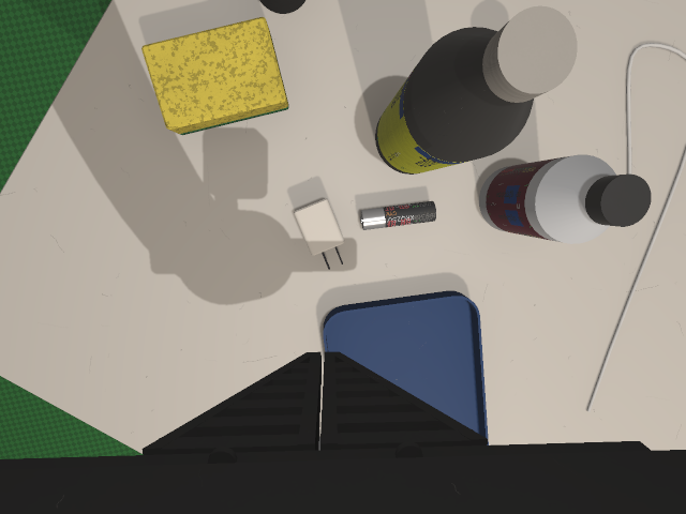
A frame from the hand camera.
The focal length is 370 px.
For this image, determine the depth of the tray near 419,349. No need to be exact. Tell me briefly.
Estimated at 358 mm.
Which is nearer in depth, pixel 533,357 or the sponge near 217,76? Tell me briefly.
The sponge near 217,76, I think.
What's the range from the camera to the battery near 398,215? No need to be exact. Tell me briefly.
Around 320 mm.
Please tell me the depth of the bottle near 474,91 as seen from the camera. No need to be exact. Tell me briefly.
Estimated at 160 mm.
